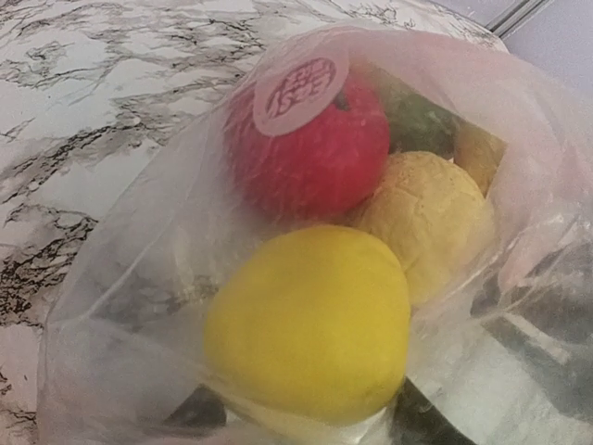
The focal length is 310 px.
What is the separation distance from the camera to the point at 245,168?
0.478 ft

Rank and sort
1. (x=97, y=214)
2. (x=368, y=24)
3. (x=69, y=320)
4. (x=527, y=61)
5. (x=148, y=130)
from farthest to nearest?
(x=527, y=61) → (x=368, y=24) → (x=148, y=130) → (x=97, y=214) → (x=69, y=320)

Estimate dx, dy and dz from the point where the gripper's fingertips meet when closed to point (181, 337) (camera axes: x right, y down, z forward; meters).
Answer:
(-0.051, -0.008, 0.025)

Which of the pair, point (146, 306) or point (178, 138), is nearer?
point (146, 306)

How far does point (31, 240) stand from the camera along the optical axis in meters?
0.112

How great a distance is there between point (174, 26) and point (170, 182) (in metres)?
0.127

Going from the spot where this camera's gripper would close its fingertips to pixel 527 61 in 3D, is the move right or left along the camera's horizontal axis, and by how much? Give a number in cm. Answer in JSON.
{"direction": "right", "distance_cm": 43.7}

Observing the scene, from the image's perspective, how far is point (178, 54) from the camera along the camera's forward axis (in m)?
0.170

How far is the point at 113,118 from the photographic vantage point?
14.4 cm

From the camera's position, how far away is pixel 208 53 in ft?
0.585

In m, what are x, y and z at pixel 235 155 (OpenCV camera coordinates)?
(-0.032, -0.036, 0.148)

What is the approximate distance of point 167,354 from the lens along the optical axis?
11.4 centimetres

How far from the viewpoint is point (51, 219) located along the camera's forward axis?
11.9cm

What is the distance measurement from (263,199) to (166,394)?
0.096 meters

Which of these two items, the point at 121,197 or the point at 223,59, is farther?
the point at 223,59

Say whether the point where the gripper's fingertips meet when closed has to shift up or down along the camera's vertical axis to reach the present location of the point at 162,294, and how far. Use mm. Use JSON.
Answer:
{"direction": "up", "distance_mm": 25}

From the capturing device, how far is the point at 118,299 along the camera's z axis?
117 millimetres

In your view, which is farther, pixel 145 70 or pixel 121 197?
pixel 145 70

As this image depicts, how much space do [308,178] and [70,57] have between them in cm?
17.3

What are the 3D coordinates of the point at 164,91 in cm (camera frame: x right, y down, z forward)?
(-8.1, -8.1, 16.0)

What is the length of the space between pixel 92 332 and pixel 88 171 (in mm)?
79

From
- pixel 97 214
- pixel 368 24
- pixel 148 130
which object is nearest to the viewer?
pixel 97 214

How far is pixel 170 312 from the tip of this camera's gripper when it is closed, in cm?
6.5

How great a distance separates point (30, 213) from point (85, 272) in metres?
0.045

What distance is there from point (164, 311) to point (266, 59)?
0.172 meters

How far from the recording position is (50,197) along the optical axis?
0.397 feet

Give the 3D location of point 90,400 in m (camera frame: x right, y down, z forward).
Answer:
(-0.090, 0.073, 0.099)
